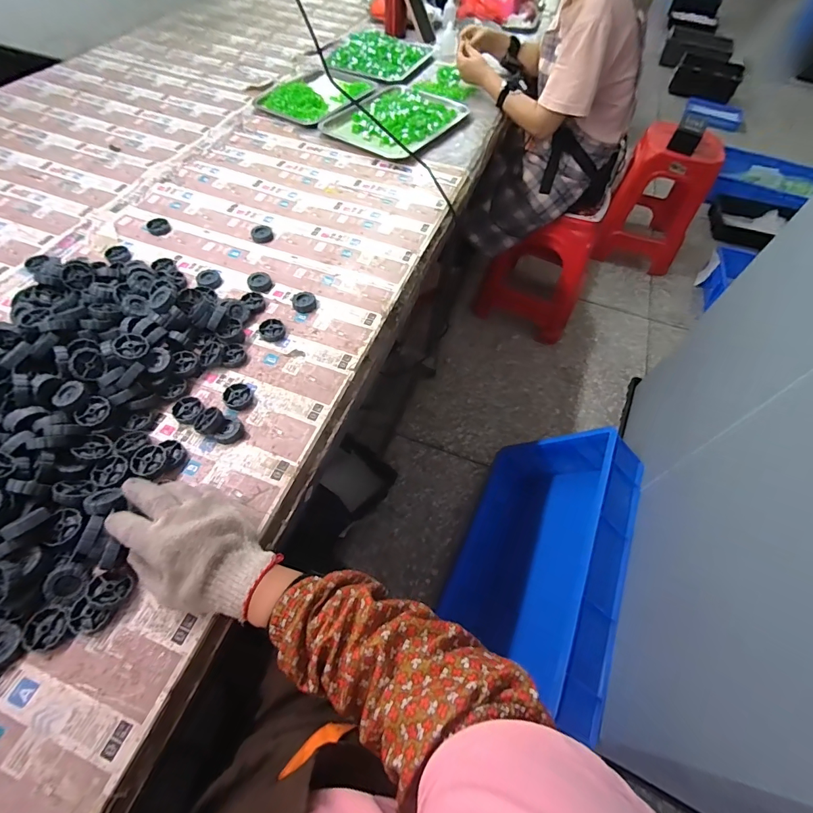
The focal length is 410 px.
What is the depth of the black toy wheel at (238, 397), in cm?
57.7
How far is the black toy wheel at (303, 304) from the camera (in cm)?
68.1
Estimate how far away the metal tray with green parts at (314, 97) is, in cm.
109.9
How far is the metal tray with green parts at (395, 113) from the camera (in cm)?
103.9
